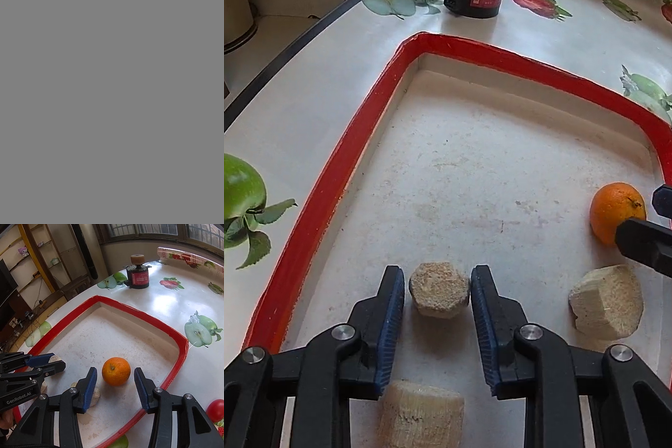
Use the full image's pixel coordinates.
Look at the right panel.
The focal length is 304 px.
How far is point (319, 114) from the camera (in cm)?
17.1
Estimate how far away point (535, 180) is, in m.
0.168
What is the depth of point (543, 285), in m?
0.139
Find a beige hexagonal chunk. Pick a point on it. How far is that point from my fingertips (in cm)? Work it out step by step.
Where the fingertips would meet: at (435, 275), depth ≈ 13.1 cm
Beige hexagonal chunk: at (438, 290), depth ≈ 11.5 cm
Forward = object depth - fingertip depth = 11.5 - 13.1 = -1.6 cm
Right of the fingertips ≈ 0.1 cm
Down from the fingertips ≈ 0.2 cm
Straight-line distance = √(forward² + right² + down²) = √((-1.6)² + 0.1² + 0.2²) = 1.6 cm
